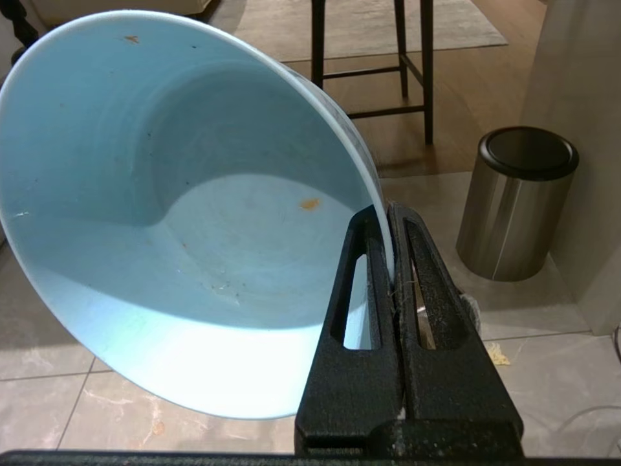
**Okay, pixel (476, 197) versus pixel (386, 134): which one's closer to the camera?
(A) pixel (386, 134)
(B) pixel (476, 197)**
B

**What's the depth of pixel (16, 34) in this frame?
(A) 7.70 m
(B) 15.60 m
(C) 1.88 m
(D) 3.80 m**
C

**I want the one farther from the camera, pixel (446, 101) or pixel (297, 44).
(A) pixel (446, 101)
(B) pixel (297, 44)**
B

